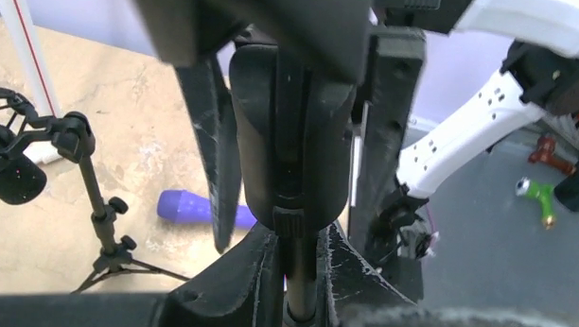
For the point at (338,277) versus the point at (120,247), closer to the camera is the point at (338,277).
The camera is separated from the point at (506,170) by 82cm.
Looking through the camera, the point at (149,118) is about 73cm away.
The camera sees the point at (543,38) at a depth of 34cm.
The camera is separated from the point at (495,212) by 75cm.
